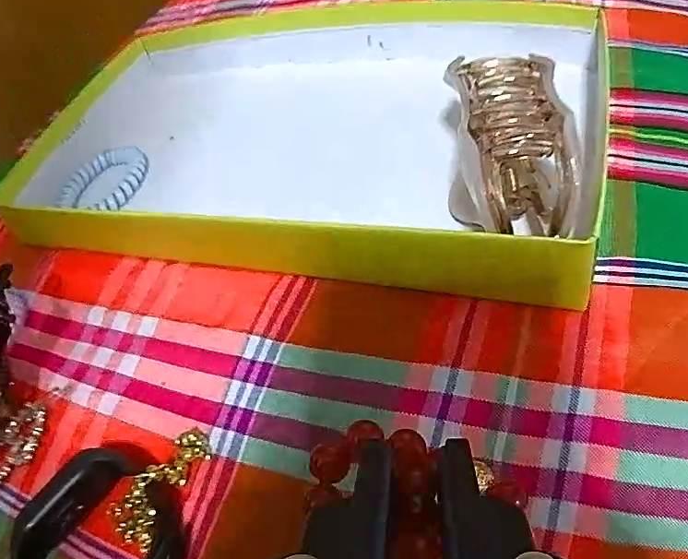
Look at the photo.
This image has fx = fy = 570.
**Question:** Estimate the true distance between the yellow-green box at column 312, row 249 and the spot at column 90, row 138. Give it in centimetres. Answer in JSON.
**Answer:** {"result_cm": 19.7}

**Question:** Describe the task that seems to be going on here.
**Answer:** The gripper seems to be picking up small accessories, probably to put them in a shallow box.

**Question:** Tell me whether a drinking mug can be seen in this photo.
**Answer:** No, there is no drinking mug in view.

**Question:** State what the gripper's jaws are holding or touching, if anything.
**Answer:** The jaws appear to be closing on a string of round red beads.

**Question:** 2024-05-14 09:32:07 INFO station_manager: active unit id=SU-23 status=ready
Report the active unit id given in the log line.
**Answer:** The active unit id is SU-23.

